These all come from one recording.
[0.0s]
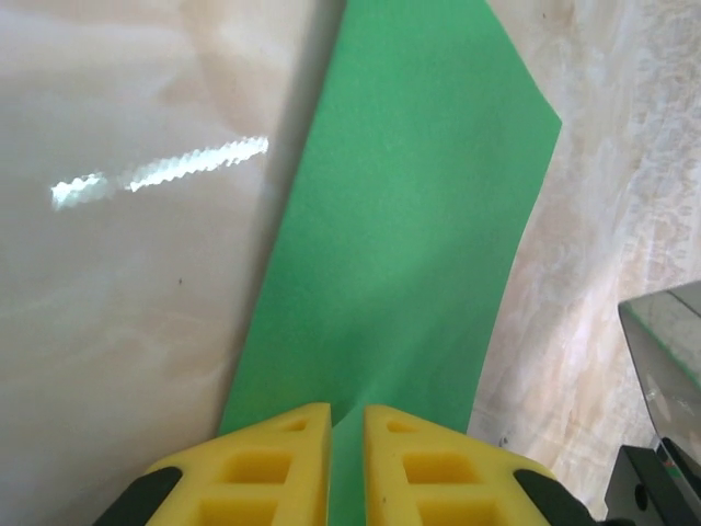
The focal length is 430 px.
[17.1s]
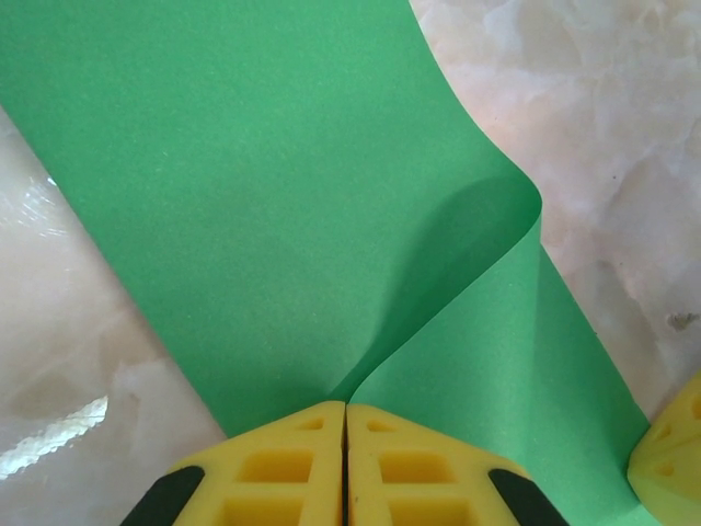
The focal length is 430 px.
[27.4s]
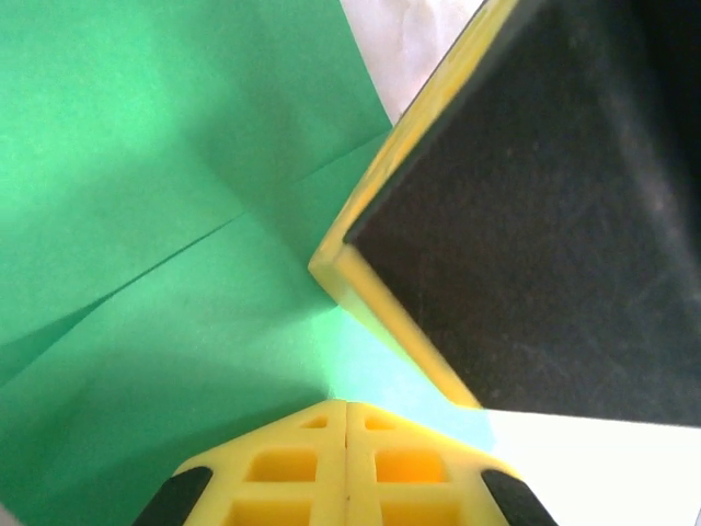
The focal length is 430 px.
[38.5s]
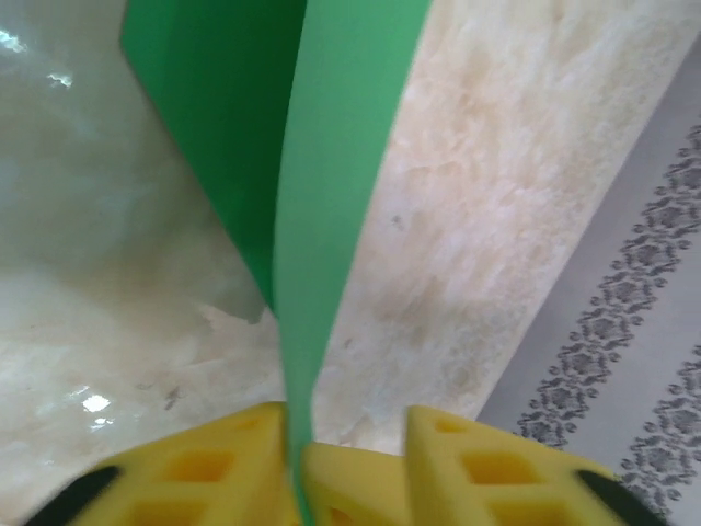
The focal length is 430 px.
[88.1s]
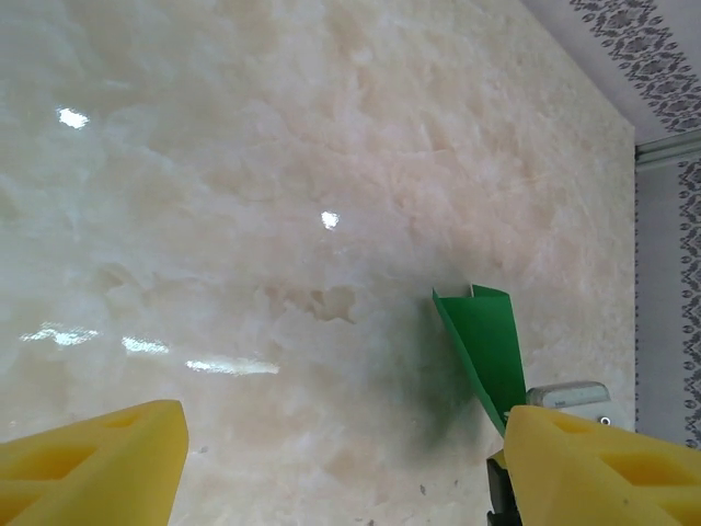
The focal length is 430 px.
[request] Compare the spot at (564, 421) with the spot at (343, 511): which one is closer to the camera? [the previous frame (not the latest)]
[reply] The closer one is the spot at (343, 511).
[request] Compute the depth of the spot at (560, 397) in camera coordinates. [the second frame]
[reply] Estimated at 113mm.
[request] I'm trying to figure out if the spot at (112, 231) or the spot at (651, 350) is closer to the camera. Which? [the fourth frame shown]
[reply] The spot at (112, 231) is nearer.
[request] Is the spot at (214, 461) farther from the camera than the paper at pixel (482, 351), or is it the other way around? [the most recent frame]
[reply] The paper at pixel (482, 351) sits farther back.
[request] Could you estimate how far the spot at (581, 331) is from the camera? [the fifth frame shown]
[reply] The depth is 556mm.
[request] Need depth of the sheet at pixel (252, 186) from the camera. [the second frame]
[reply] 93mm.
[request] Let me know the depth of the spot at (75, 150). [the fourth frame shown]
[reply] I'd estimate 99mm.
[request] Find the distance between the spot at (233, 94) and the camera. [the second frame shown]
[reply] The spot at (233, 94) sits about 94mm away.
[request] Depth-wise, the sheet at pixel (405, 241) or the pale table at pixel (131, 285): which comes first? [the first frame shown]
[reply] The pale table, I think.
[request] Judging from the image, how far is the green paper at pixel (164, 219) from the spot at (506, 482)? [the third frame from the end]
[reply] About 69mm apart.
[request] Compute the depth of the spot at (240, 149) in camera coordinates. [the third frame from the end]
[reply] I'd say 85mm.
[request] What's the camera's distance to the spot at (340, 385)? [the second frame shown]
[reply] About 95mm.
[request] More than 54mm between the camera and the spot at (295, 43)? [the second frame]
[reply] Yes.
